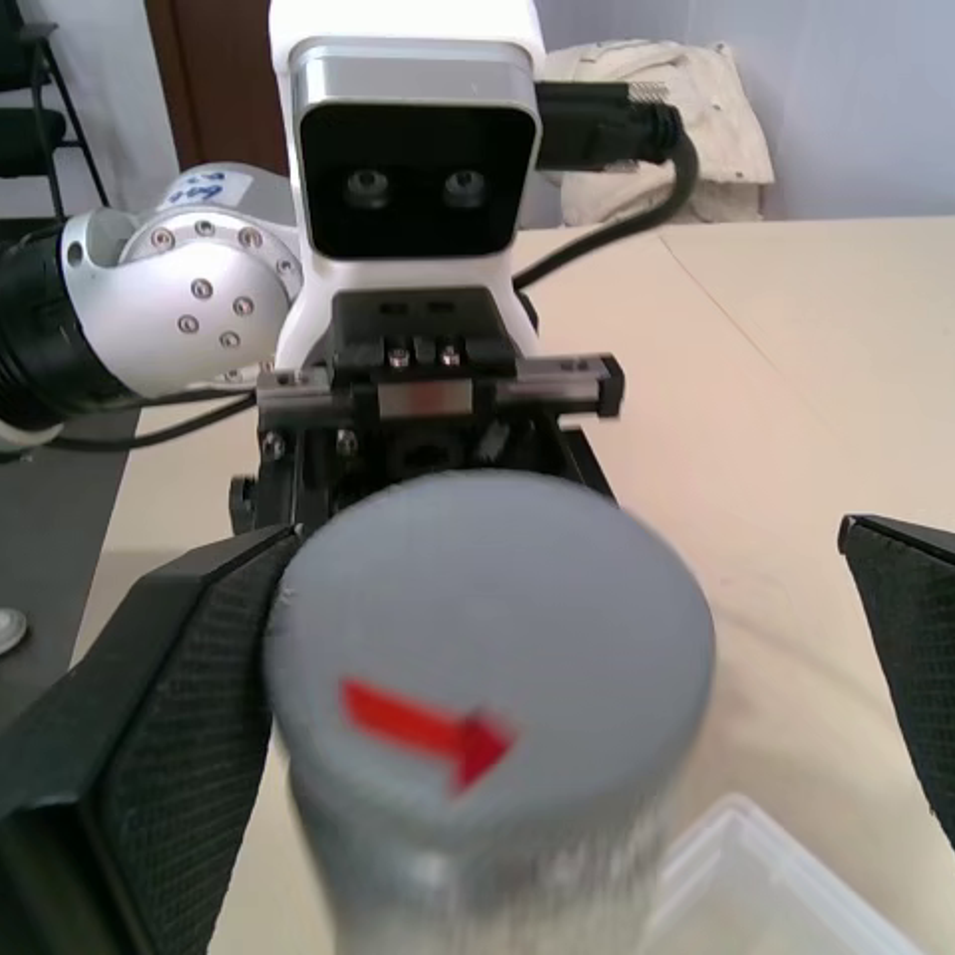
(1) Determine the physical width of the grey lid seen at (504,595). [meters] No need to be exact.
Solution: I'd put it at 0.05 m.
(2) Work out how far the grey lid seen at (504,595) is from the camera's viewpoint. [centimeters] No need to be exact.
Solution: Approximately 8 cm.
